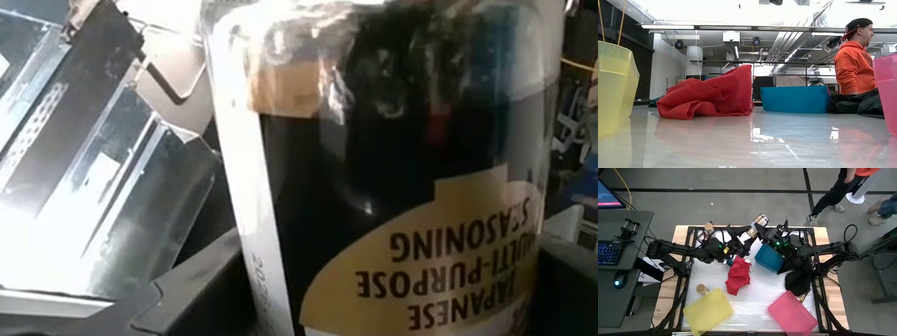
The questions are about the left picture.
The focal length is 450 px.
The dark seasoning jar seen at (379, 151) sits 0.049 m from the gripper's fingertips.
